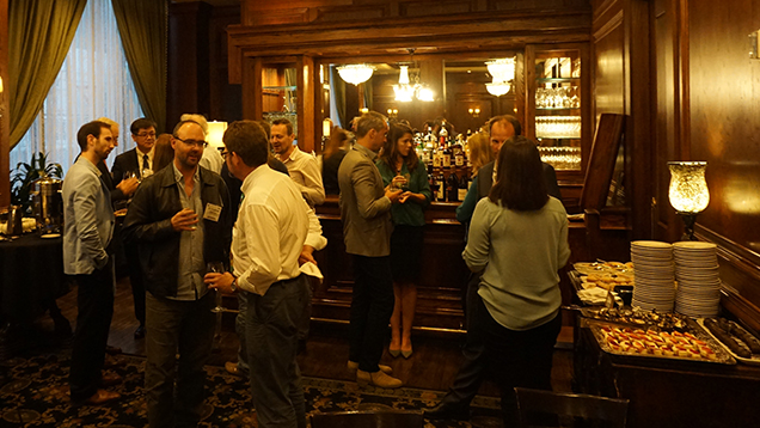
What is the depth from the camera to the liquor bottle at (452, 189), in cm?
502.0
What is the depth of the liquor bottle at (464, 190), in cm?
496.5
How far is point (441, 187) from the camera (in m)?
5.02
